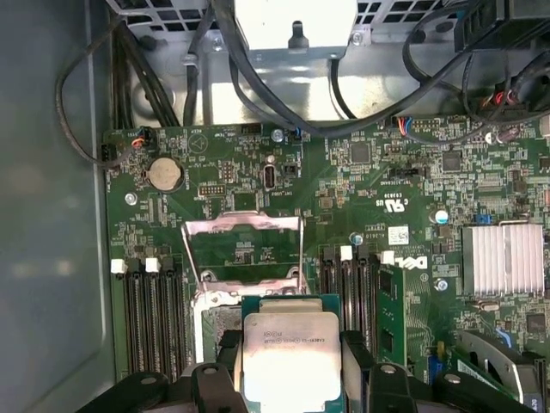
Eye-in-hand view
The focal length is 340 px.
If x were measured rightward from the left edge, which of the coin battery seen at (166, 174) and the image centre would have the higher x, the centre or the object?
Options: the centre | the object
the centre
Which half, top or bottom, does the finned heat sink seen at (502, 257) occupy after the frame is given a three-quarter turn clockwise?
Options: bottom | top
top
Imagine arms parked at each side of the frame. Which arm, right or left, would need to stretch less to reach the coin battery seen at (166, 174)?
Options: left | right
left
